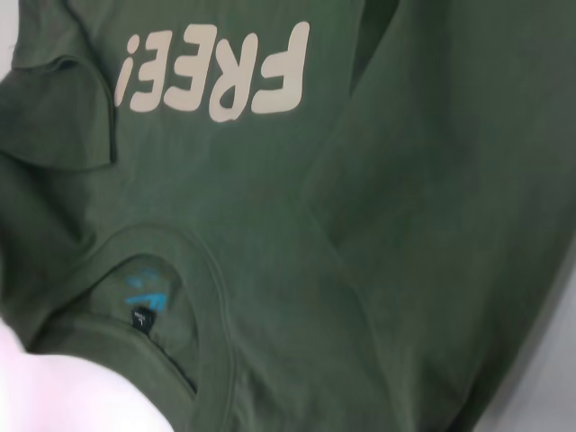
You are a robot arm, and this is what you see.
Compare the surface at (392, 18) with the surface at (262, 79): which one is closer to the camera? surface at (392, 18)
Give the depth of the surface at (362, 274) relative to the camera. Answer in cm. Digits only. 23.4
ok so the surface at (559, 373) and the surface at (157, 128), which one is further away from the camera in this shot surface at (157, 128)
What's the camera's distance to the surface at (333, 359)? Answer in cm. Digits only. 23.9
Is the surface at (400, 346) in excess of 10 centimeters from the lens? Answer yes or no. Yes
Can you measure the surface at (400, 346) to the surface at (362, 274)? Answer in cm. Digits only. 3.3
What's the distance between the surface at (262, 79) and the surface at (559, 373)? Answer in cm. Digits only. 19.8
